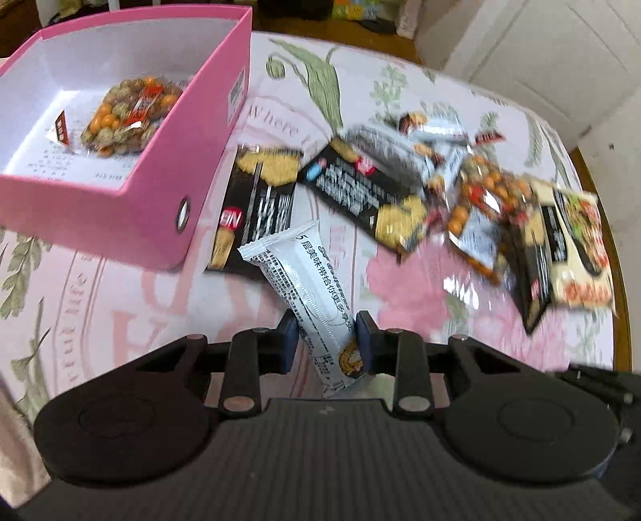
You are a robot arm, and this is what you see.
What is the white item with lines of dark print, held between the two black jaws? A snack packet
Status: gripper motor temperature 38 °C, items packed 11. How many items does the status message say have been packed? The status message says 11 items have been packed.
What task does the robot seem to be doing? Sorting snacks into a box
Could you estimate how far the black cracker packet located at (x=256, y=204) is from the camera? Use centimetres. 22.5 centimetres
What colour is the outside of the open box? Pink
